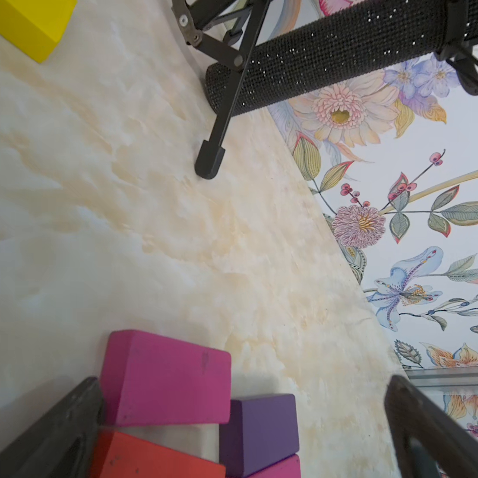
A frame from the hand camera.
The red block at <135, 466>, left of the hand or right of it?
left
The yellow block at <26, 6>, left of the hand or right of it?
left
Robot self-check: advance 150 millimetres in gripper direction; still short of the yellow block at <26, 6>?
no
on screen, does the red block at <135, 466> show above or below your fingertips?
below
